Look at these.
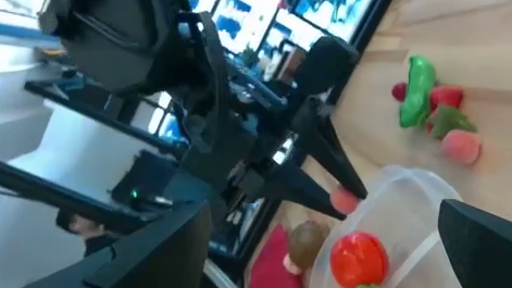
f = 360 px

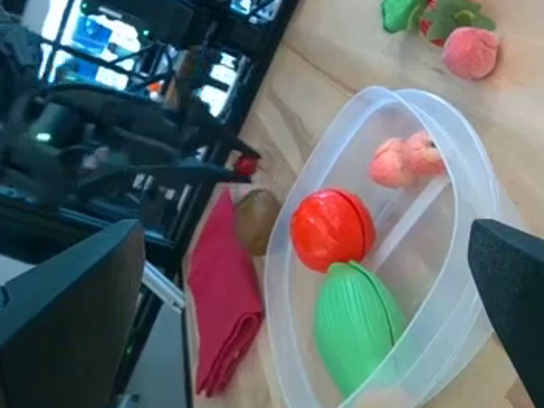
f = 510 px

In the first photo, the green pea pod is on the right.
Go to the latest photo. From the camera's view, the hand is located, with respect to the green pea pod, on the left.
